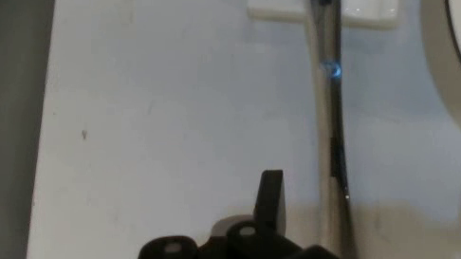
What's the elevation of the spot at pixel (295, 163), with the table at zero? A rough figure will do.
0 cm
